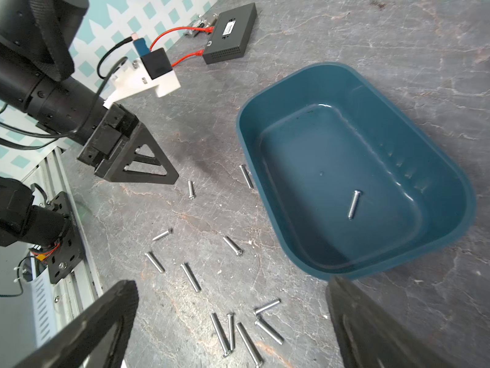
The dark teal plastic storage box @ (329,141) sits 11.9 inches from the camera.
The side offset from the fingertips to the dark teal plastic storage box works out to 5.5 inches right.
